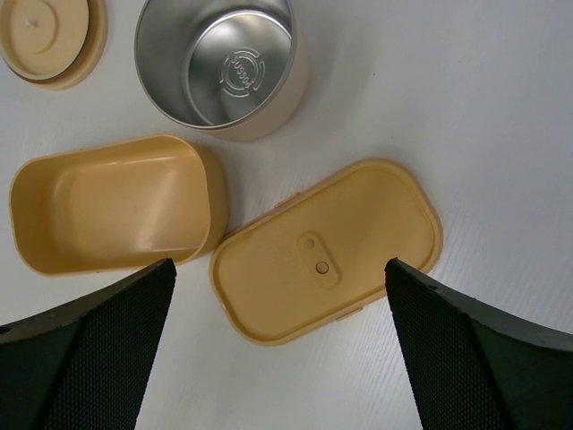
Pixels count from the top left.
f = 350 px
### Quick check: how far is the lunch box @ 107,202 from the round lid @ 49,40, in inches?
6.3 in.

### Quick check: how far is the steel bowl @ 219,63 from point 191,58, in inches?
0.9 in.

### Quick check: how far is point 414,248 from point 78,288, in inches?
12.3 in.

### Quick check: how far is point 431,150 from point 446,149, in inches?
0.4 in.

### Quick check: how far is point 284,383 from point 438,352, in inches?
8.8 in.

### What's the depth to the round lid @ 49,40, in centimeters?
32.2 cm.

